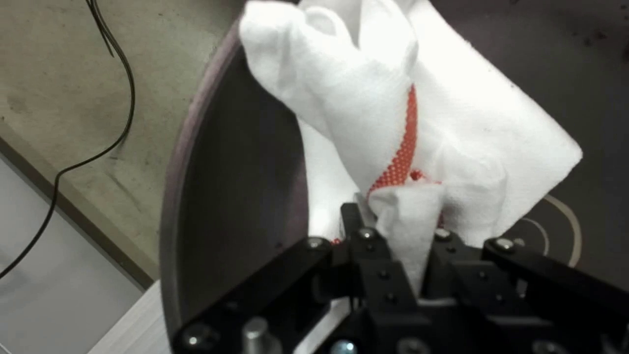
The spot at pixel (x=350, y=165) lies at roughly 153 millimetres from the camera.
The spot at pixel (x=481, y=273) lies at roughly 98 millimetres from the camera.
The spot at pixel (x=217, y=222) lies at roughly 160 millimetres from the camera.
